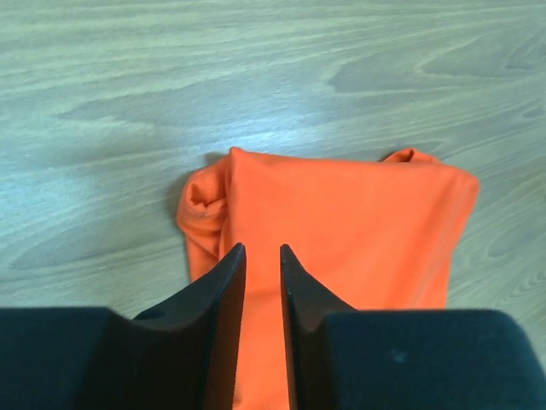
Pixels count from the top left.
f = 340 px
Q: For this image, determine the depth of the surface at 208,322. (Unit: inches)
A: The depth is 2.6in.
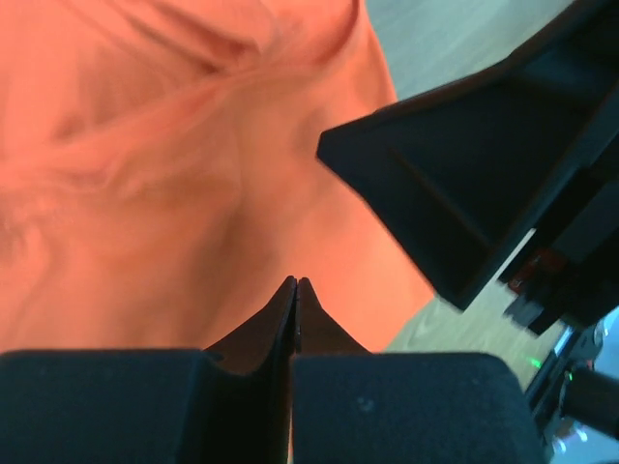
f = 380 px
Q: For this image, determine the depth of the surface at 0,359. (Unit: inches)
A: The depth is 1.3in.
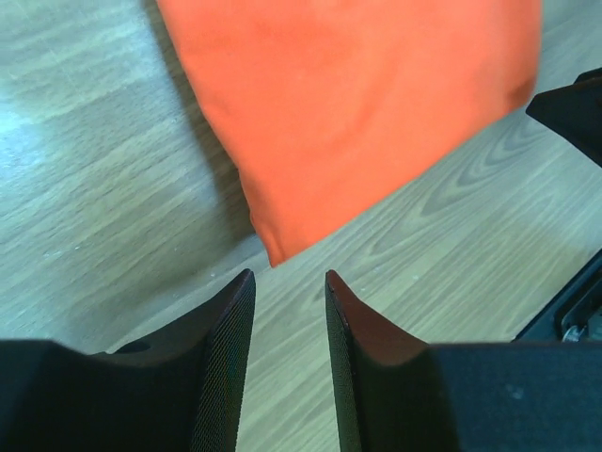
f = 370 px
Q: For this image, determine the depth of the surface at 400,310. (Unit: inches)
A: The depth is 10.0in.
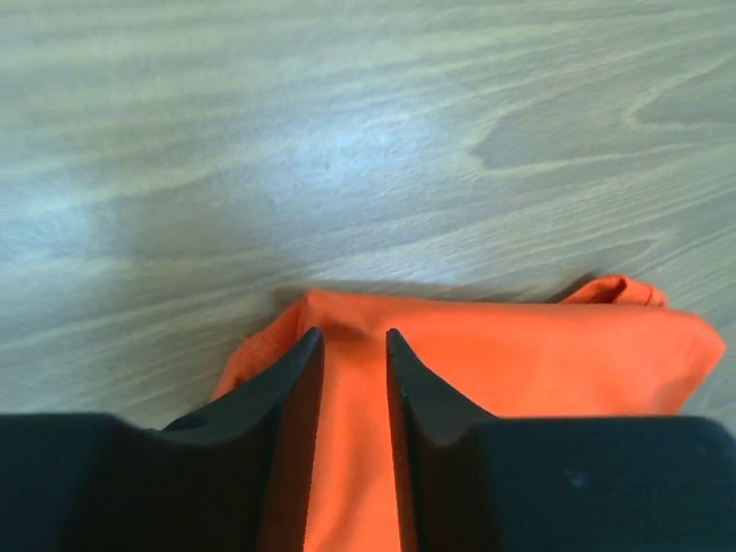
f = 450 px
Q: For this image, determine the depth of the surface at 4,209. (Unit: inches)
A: The depth is 5.1in.
